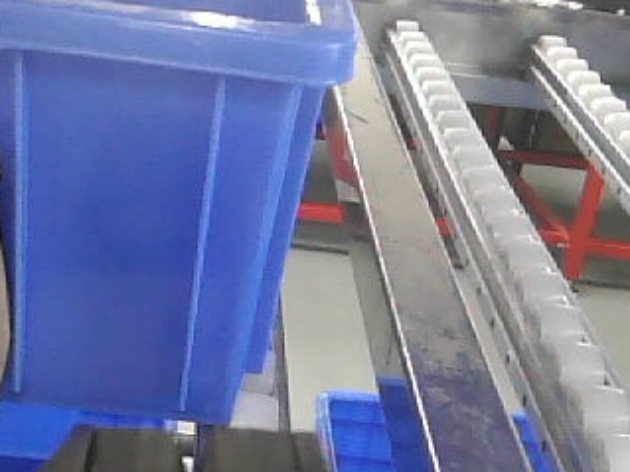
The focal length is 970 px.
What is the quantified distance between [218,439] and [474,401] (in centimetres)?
30.3

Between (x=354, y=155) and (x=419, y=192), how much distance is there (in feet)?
0.200

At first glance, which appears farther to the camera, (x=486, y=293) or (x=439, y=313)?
(x=486, y=293)

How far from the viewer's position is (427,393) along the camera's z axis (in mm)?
402

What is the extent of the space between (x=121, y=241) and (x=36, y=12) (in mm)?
89

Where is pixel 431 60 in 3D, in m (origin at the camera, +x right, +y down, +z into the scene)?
(0.099, -0.153, 0.887)

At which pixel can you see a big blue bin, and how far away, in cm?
(56, 115), 31.2 cm

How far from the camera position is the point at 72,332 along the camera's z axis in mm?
356

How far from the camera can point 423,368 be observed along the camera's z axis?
41.6cm

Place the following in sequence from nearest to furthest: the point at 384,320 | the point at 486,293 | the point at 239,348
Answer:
the point at 239,348, the point at 384,320, the point at 486,293

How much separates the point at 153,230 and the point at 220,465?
0.785ft

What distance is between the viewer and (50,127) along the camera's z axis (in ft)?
1.029

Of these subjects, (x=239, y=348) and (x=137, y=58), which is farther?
(x=239, y=348)

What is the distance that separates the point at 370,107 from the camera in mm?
728

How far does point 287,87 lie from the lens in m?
0.312

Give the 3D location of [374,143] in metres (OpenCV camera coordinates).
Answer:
(0.038, -0.061, 0.659)

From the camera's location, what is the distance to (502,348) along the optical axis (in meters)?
0.630

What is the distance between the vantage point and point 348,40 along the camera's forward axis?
303mm
